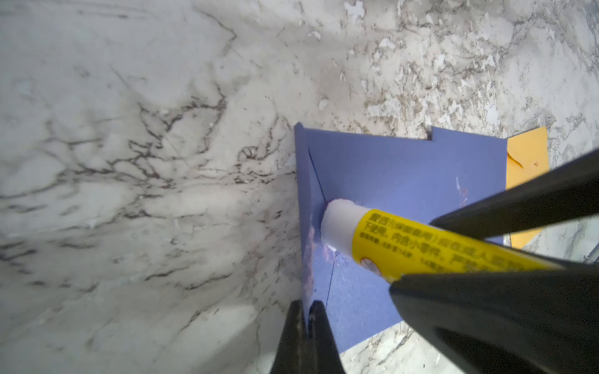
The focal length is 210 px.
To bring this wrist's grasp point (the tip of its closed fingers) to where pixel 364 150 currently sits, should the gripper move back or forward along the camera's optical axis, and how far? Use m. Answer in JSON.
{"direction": "forward", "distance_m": 0.022}

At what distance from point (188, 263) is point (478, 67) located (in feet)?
0.845

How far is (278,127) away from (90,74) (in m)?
0.067

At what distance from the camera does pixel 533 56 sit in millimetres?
238

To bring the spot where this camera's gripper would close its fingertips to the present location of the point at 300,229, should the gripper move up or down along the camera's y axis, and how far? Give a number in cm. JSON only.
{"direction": "up", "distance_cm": 3.3}

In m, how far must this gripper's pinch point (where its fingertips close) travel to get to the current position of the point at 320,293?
0.012

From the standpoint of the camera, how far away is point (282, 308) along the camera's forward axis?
0.329 feet

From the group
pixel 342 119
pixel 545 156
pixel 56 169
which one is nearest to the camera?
pixel 56 169

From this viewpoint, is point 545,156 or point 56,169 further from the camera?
point 545,156

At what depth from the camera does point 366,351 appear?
0.408 feet

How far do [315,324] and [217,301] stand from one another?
4.1 cm

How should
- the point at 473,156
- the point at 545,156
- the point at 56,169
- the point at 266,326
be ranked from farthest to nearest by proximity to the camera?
the point at 545,156
the point at 473,156
the point at 266,326
the point at 56,169

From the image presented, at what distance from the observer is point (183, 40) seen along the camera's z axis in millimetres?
83

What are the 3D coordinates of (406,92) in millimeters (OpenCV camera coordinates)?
(70, -62, 141)

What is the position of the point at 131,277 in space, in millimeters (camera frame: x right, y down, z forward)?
(-61, 29, 75)

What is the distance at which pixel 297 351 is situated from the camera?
0.068 metres

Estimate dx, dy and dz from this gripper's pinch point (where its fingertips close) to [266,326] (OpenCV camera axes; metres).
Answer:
(-0.017, 0.008, 0.001)

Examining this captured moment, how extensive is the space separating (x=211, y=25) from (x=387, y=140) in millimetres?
105

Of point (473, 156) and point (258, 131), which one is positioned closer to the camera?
point (258, 131)

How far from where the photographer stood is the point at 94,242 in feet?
0.231

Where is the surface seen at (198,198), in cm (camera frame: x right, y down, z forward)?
(-4.2, 0.3, 8.4)

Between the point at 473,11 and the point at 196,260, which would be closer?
the point at 196,260

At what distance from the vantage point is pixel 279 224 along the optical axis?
0.100 meters

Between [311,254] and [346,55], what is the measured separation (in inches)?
4.11

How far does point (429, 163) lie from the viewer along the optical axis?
14.6 cm

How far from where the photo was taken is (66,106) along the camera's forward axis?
0.222ft

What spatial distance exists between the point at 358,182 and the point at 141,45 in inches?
4.25
